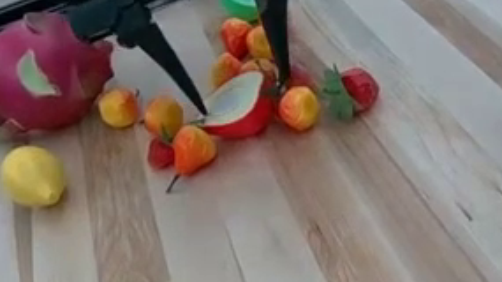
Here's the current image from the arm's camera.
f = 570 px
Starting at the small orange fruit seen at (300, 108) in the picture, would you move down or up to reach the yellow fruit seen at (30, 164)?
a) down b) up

a) down

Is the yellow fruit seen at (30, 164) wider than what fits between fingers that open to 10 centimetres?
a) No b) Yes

a) No

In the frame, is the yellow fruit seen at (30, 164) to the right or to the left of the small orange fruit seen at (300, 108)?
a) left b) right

a) left

